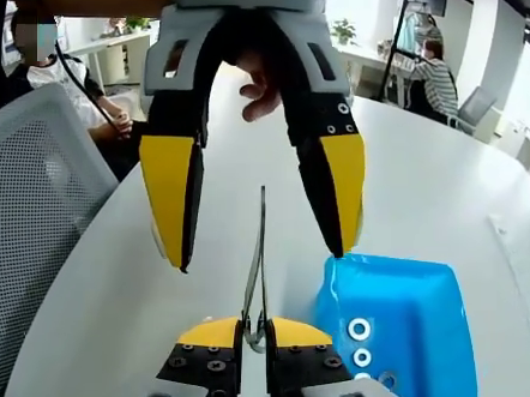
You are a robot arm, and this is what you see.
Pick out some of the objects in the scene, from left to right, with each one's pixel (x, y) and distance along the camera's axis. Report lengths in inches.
1. green potted plant: [132, 24], 99.6 in
2. green potted plant: [343, 30], 91.7 in
3. metal washer: [361, 358], 6.3 in
4. metal washer: [387, 379], 5.7 in

